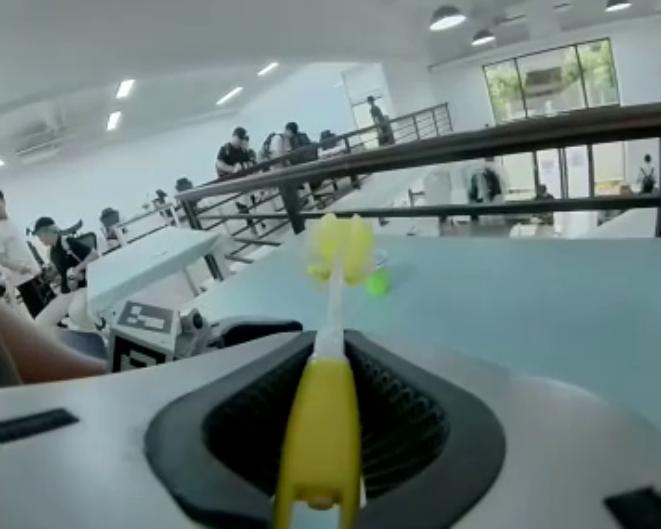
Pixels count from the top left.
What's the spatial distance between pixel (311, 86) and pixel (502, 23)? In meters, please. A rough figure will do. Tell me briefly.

The real-world distance between pixel (311, 86) and pixel (502, 23) is approximately 4.21 m.

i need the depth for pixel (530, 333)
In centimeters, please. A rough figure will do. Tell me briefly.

In camera coordinates, pixel (530, 333) has a depth of 41 cm.

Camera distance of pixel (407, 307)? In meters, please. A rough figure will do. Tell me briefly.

Measured from the camera, pixel (407, 307) is 0.58 m away.

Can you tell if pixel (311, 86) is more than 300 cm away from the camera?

yes

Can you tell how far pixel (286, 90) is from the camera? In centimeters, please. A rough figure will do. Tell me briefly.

From the lens, pixel (286, 90) is about 503 cm away.

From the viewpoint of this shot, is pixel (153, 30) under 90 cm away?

no

